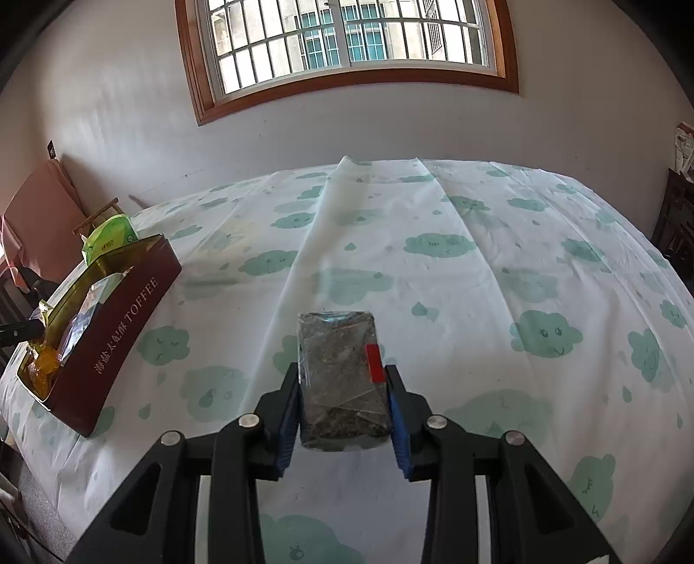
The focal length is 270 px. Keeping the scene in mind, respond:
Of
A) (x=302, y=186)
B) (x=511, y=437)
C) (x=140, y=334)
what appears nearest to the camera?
(x=511, y=437)

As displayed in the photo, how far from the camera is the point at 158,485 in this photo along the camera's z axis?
0.044m

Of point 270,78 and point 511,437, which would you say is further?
point 270,78

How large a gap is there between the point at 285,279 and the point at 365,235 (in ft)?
0.316

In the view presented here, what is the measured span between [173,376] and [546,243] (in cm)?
37.9

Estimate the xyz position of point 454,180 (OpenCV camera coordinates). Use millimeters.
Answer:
(186, -198, 381)

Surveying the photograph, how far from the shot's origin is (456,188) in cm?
35.2

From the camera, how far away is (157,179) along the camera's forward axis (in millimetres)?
1228

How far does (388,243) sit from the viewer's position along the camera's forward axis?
25.5 cm

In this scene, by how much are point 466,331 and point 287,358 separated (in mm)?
120

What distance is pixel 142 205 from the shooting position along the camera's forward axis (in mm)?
1354

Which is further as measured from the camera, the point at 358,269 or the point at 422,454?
the point at 358,269

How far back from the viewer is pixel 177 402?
0.492ft

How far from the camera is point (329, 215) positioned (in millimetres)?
304

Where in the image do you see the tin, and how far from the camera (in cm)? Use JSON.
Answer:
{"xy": [117, 321], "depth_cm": 18.1}

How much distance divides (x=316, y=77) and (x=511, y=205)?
1050mm

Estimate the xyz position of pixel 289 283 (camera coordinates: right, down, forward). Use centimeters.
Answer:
(-4.5, -1.5, 22.7)

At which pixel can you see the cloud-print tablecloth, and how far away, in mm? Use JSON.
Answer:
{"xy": [434, 269], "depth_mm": 216}

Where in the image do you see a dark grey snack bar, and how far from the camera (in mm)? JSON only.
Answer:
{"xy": [341, 373], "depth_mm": 105}

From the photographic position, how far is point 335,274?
9.00 inches
